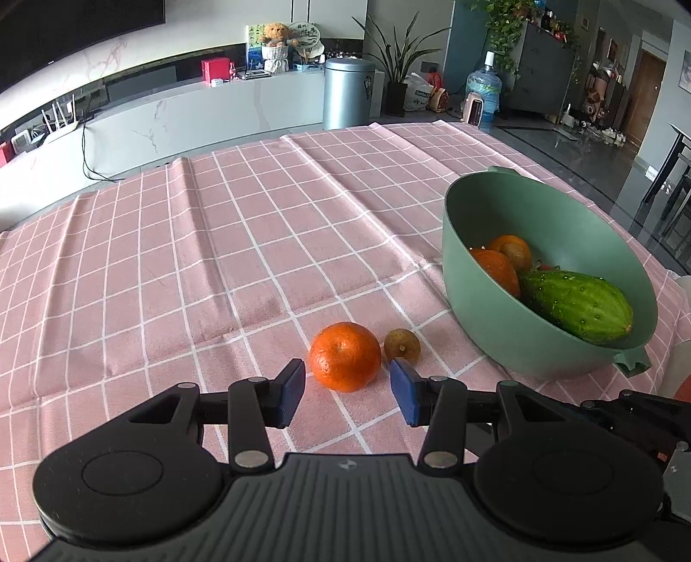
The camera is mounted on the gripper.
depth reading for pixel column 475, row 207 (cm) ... 25.9
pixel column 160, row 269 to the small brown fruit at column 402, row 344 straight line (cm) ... 21.5
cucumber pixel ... column 576, row 304
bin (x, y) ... column 350, row 93
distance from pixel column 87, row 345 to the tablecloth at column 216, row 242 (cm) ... 15.3
